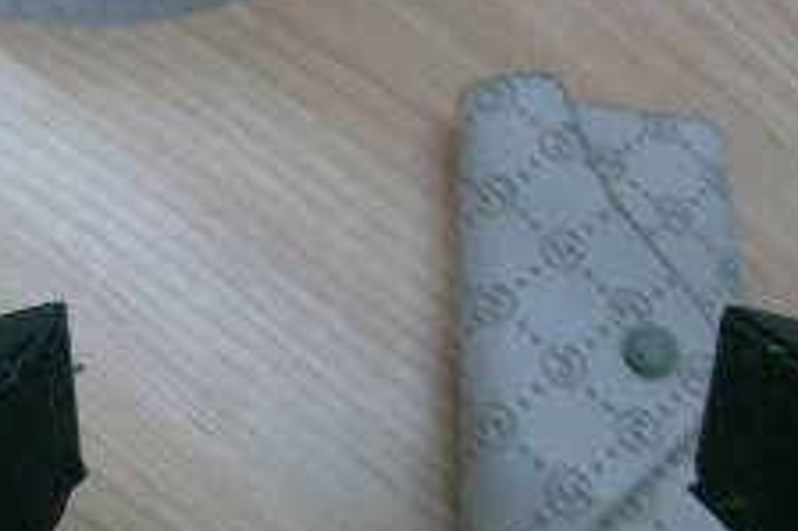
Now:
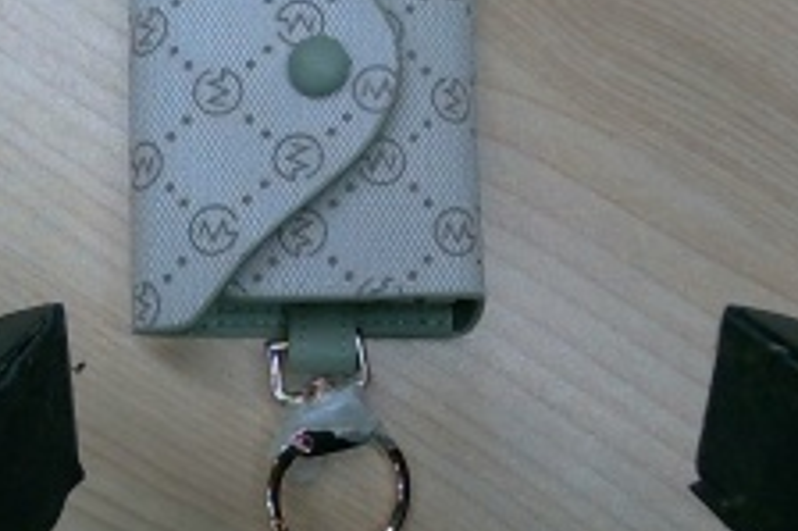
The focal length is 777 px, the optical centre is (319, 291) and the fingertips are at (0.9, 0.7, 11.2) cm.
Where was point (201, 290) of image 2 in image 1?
out of view
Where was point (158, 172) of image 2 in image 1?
[512, 434]
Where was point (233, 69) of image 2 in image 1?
[575, 347]
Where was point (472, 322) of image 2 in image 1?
out of view
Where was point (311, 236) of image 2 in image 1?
[640, 502]
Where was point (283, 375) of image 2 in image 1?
out of view
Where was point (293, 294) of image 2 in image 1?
out of view
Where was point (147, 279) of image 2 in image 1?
out of view
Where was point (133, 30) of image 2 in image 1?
[471, 299]
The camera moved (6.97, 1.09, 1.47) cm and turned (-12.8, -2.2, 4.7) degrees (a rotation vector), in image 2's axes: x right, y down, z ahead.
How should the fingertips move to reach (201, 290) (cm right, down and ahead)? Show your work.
In image 1: out of view, so can't triangulate
Depth by eye ≈ 12.7 cm
Right of the camera = (x - centre x) * depth / focal length = (201 - 319) * 12.7 / 777 = -1.9 cm
Down from the camera = (y - centre y) * depth / focal length = (290 - 291) * 12.7 / 777 = 0.0 cm
Offset = (right, down, depth) - fingertips = (-1.9, 0.0, 12.7) - (0.9, 0.7, 11.2) = (-2.8, -0.7, 1.5) cm
Between the fingers? no
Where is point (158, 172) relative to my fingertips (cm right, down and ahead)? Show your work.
In image 1: (512, 434)
Lens distortion: small
Corrected for the turn = (512, 434) rotated by (12.8, 2.2, -4.7) degrees = (545, 242)
Disparity in x = 545 - 158 = 387 px
Pixels from centre = 545 - 319 = 226 px
Depth = (focal length * move right - pixels from centre * move ahead) / disparity = (777 * 6.97 - 226 * 1.47) / 387 = (5415.69 - 332.22) / 387 = 5083.47 / 387 = 13.1 cm
Right of the camera = (x - centre x) * depth / focal length = (158 - 319) * 13.1 / 777 = -2.7 cm
Down from the camera = (y - centre y) * depth / focal length = (172 - 291) * 13.1 / 777 = -2.0 cm
Offset = (right, down, depth) - fingertips = (-2.7, -2.0, 13.1) - (0.9, 0.7, 11.2) = (-3.6, -2.7, 1.9) cm
Between the fingers? no
